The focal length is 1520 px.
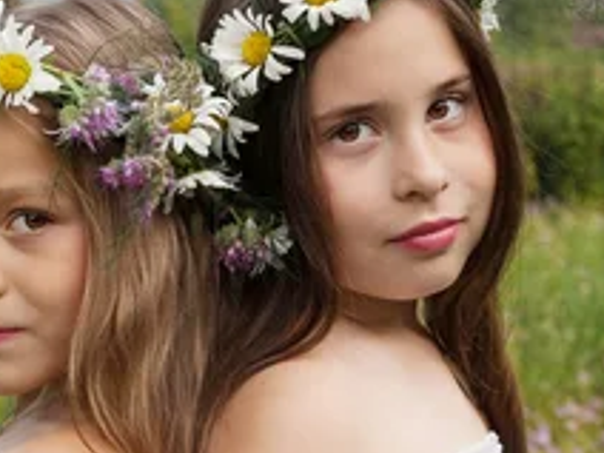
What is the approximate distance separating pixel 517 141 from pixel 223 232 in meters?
0.36

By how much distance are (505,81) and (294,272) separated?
355 mm

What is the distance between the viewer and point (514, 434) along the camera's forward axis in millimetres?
2020

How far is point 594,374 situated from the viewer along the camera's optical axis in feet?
17.6

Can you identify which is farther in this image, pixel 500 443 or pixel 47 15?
pixel 500 443

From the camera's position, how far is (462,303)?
1.95 metres

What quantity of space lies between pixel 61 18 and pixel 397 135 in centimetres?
39

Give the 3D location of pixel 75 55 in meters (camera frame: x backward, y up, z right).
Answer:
(-1.60, 0.18, -0.24)

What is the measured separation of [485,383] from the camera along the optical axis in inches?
77.8

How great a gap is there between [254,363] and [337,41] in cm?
35

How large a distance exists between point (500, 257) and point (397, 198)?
33 centimetres

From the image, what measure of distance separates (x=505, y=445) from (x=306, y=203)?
58 centimetres

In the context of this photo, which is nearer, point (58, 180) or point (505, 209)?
point (58, 180)

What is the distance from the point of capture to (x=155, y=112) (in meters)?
1.52

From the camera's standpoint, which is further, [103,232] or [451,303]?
[451,303]

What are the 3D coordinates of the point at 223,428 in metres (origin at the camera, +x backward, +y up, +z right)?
(-1.52, -0.20, -0.08)

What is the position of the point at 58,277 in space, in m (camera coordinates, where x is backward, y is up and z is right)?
(-1.53, -0.05, -0.25)

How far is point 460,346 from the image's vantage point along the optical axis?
196cm

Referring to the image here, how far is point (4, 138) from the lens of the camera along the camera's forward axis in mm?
1526

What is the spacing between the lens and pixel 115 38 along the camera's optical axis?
1646 millimetres

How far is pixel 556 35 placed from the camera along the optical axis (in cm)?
279
